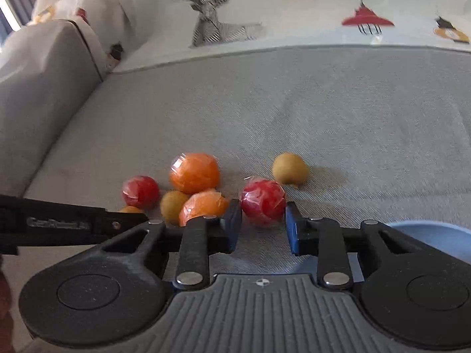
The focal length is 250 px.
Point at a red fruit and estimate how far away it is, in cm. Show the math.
Position in the image: (263, 197)
Opposite edges: (258, 225), (267, 179)
Size in the image = sqrt((267 - 258)^2 + (225 - 179)^2) = 47 px
True size: about 2.7 cm
Depth = focal length * true size / size in the image = 250 * 2.7 / 47 = 14.4 cm
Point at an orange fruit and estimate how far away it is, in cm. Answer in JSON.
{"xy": [194, 173], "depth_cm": 18.7}
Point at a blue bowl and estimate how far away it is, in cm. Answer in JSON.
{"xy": [455, 240], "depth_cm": 11.6}
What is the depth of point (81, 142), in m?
0.277
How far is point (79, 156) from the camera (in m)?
0.261
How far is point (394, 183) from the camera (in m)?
0.173
